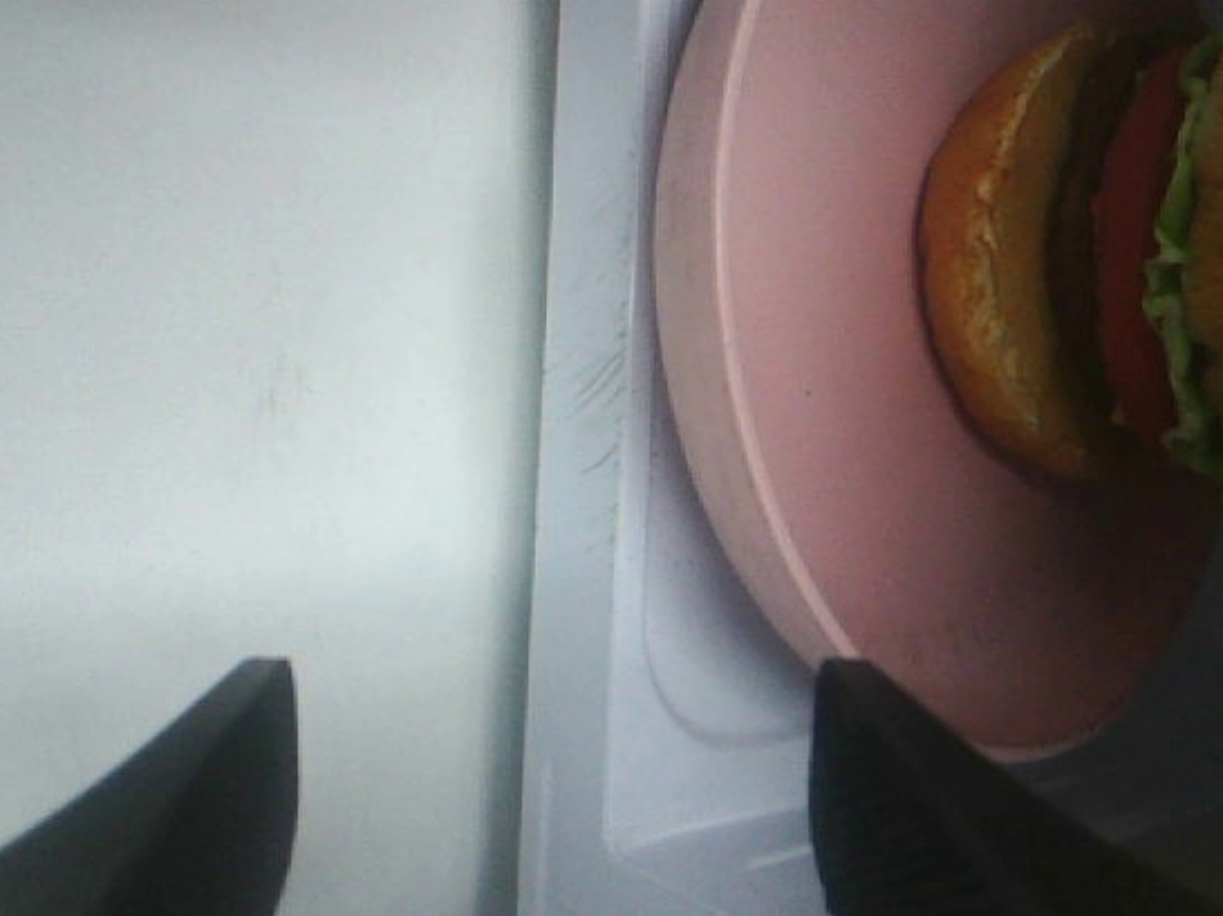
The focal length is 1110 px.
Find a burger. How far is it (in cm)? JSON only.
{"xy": [1100, 207], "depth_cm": 24.8}
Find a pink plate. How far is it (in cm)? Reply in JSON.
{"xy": [1015, 599], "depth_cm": 28.5}
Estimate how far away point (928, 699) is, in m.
0.241
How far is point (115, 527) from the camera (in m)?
0.212
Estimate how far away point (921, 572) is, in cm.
27.2
